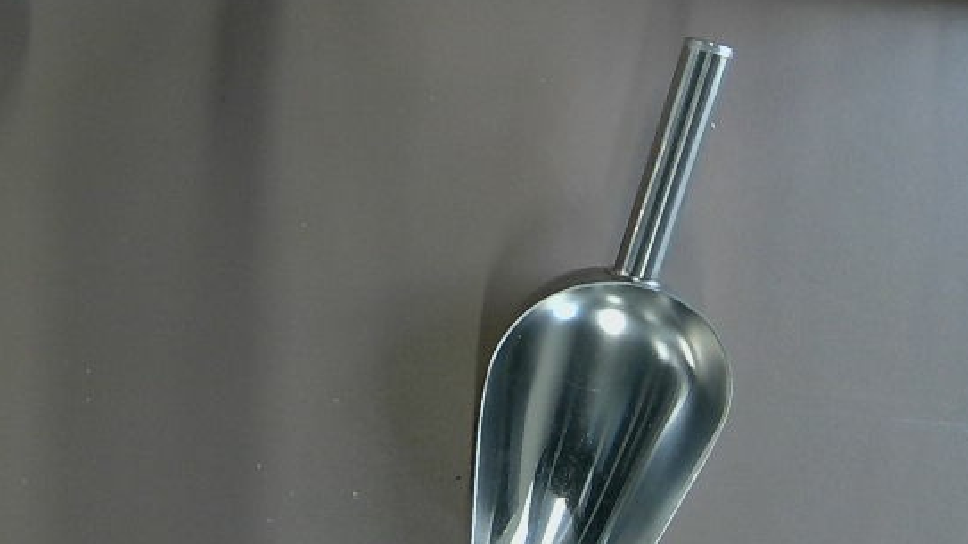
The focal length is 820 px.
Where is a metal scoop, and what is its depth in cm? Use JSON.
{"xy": [605, 402], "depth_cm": 34.1}
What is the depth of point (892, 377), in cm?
37.4
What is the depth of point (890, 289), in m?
0.372
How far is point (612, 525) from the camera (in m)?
0.351
